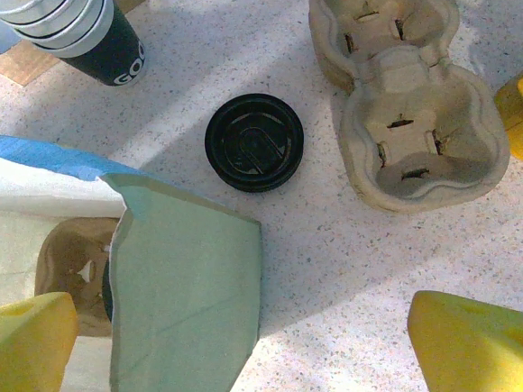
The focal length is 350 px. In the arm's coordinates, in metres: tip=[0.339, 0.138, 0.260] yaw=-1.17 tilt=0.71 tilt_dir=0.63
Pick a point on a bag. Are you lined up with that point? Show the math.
Bag: at (185, 294)
Spot straight below the gripper: (290, 276)
Error right in the image ≈ -0.029 m
Error up in the image ≈ 0.000 m
Image right, in the arm's axes = (cos(yaw), sin(yaw)) = (cos(-1.17), sin(-1.17)) = (0.390, -0.921)
Image up, in the arm's axes = (-sin(yaw), cos(yaw)) = (0.921, 0.390)
Move = error right * image right + error up * image up = -0.029 * (0.390, -0.921) + 0.000 * (0.921, 0.390) = (-0.011, 0.027) m
Goal = tip + move = (0.339, 0.138) + (-0.011, 0.027) = (0.328, 0.165) m
Length of the move = sqrt((-0.011)^2 + 0.027^2) = 0.029 m
Lined up (within 0.02 m)? 0.029 >= 0.02, so no
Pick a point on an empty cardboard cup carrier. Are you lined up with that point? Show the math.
Empty cardboard cup carrier: at (406, 86)
Spot straight below the gripper: (290, 276)
Error right in the image ≈ 0.097 m
Error up in the image ≈ 0.142 m
Image right, in the arm's axes = (cos(yaw), sin(yaw)) = (cos(-1.17), sin(-1.17)) = (0.390, -0.921)
Image up, in the arm's axes = (-sin(yaw), cos(yaw)) = (0.921, 0.390)
Move = error right * image right + error up * image up = 0.097 * (0.390, -0.921) + 0.142 * (0.921, 0.390) = (0.169, -0.034) m
Goal = tip + move = (0.339, 0.138) + (0.169, -0.034) = (0.508, 0.104) m
Length of the move = sqrt(0.169^2 + (-0.034)^2) = 0.172 m
Lined up (within 0.02 m)? 0.172 >= 0.02, so no
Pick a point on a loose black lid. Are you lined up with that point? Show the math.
Loose black lid: at (254, 142)
Spot straight below the gripper: (290, 276)
Error right in the image ≈ -0.028 m
Error up in the image ≈ 0.125 m
Image right, in the arm's axes = (cos(yaw), sin(yaw)) = (cos(-1.17), sin(-1.17)) = (0.390, -0.921)
Image up, in the arm's axes = (-sin(yaw), cos(yaw)) = (0.921, 0.390)
Move = error right * image right + error up * image up = -0.028 * (0.390, -0.921) + 0.125 * (0.921, 0.390) = (0.104, 0.075) m
Goal = tip + move = (0.339, 0.138) + (0.104, 0.075) = (0.443, 0.213) m
Length of the move = sqrt(0.104^2 + 0.075^2) = 0.128 m
Lined up (within 0.02 m)? 0.128 >= 0.02, so no
